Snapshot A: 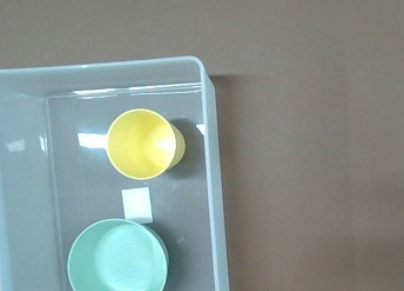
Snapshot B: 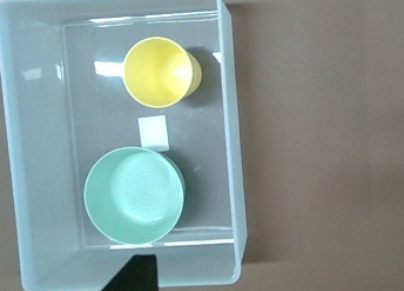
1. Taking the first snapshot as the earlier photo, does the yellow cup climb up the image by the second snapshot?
yes
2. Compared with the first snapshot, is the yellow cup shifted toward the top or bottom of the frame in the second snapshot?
top
